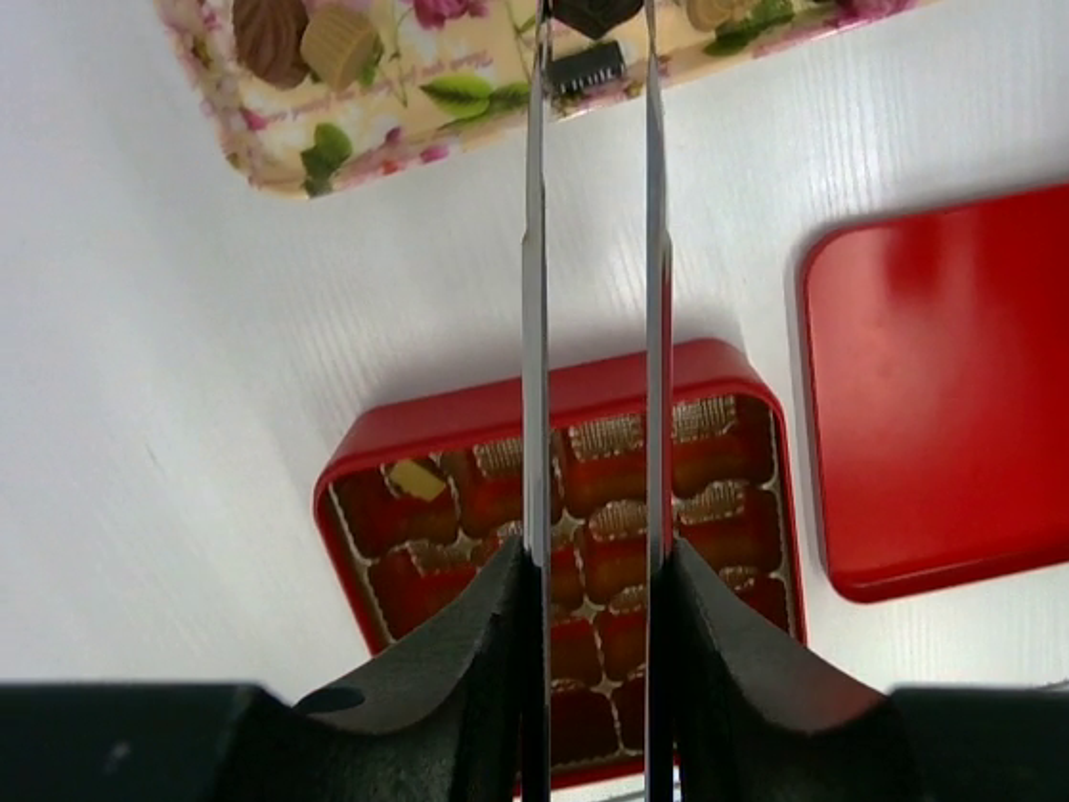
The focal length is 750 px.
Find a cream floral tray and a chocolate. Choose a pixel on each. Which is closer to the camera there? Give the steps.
Cream floral tray: pixel (444, 90), depth ~ 27.6 cm
Chocolate: pixel (270, 27), depth ~ 25.0 cm
Comparison: 25.0 < 27.6
Closer to the camera: chocolate
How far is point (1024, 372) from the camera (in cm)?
34.2
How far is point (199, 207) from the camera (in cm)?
28.9
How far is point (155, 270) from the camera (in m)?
0.298
